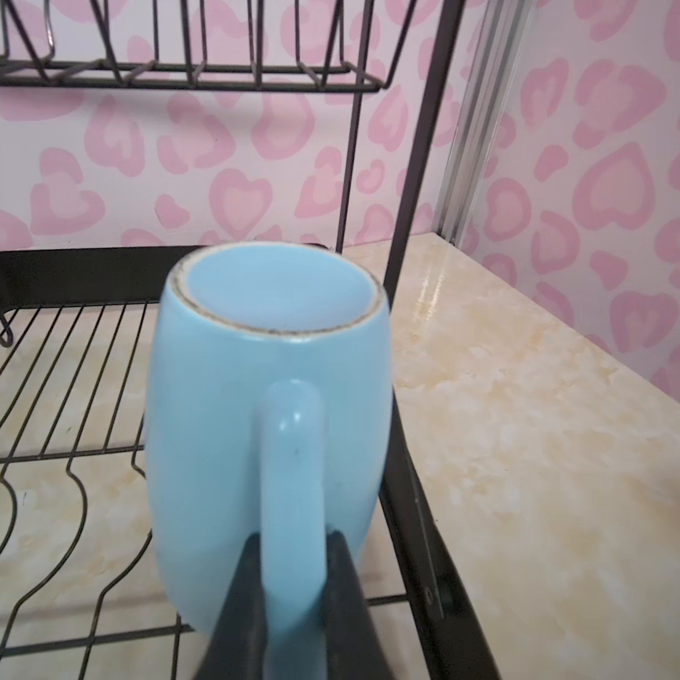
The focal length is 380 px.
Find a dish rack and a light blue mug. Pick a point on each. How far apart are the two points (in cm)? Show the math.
Dish rack: at (0, 317), depth: about 31.7 cm
Light blue mug: at (268, 392), depth: about 8.3 cm
Difference in the image plane: about 23.8 cm
Depth difference = 31.7 - 8.3 = 23.4 cm
Total distance = sqrt(difference in the image plane^2 + depth difference^2) = sqrt(23.8^2 + 23.4^2) = 33.4 cm
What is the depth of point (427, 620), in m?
0.16
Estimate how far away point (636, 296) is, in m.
0.37
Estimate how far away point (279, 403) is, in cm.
8.1
